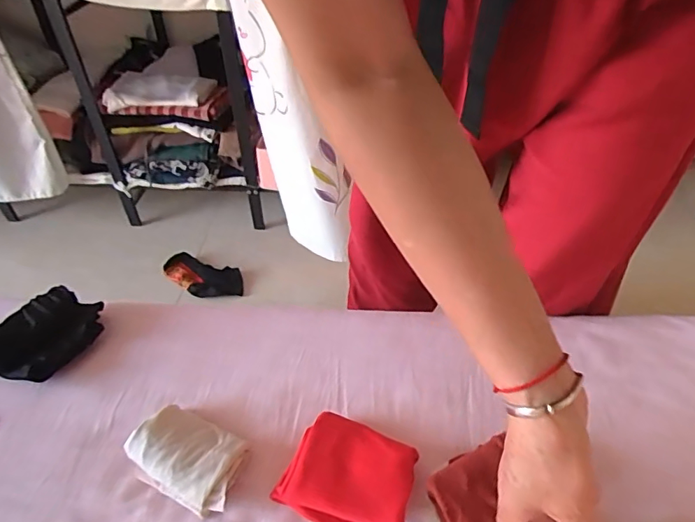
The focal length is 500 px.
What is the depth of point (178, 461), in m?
0.394
